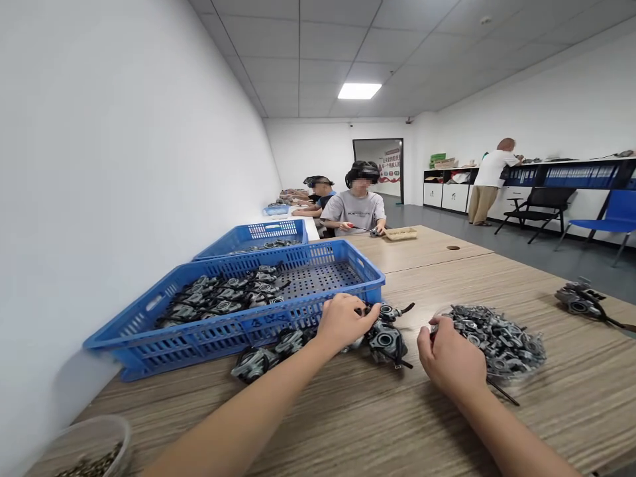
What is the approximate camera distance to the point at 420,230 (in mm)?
1170

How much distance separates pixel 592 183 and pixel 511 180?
3.151 feet

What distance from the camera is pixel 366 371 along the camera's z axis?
39.4cm

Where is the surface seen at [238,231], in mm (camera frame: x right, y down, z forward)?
(-465, -56, 1392)

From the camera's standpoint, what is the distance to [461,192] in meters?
4.010

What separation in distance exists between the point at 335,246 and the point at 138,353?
624 mm

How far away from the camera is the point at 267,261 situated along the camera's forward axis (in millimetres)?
874

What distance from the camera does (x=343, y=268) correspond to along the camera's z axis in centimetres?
83.9

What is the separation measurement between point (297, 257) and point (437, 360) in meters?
0.706

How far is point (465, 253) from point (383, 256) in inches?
14.46

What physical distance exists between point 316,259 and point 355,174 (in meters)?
0.909

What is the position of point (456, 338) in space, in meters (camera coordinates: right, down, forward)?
(0.228, 0.219, 0.308)

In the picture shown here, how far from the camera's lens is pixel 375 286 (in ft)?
1.664

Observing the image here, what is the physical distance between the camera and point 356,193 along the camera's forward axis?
155.6 centimetres

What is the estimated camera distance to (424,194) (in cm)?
533.3

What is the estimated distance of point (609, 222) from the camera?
1.885 metres

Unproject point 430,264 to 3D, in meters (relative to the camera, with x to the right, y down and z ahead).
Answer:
(0.462, 0.144, 0.792)

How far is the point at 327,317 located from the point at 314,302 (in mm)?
114
